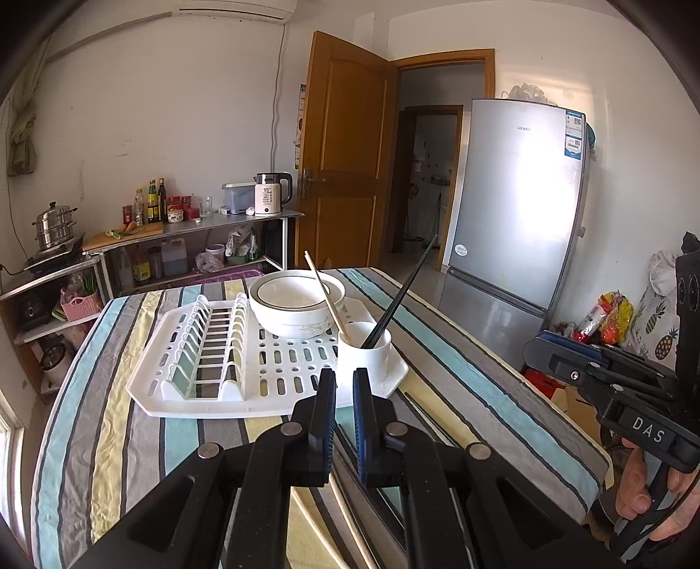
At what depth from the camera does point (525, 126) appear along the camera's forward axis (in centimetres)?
64.8

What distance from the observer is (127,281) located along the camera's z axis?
1162 millimetres

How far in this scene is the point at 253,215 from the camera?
137.1 centimetres

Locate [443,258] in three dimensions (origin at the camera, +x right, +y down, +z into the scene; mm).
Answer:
(1163, -580, 3068)

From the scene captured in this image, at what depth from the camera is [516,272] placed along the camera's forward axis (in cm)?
87.3

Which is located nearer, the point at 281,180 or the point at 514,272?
the point at 514,272

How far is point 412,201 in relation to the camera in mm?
3544

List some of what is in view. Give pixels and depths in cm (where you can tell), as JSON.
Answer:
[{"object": "white cylindrical cup", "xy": [365, 352], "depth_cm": 31.5}, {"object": "striped counter", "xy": [481, 377], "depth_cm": 38.5}, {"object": "white plastic drying rack", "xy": [184, 390], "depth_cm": 28.7}, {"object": "pale wooden chopstick", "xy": [327, 300], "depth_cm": 35.0}, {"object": "stacked white bowls", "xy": [298, 302]}]

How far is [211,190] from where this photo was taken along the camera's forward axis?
143.0cm

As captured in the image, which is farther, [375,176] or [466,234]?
[375,176]

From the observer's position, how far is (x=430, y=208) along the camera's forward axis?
3769mm

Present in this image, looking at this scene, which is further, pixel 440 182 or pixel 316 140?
pixel 440 182

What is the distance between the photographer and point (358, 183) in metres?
1.725

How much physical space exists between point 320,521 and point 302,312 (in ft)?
0.863

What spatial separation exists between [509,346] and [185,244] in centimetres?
180.7

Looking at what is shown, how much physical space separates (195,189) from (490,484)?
1.804 m

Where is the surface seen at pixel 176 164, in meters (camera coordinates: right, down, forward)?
(-1.024, -0.854, 1.217)

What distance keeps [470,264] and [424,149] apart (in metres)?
3.146
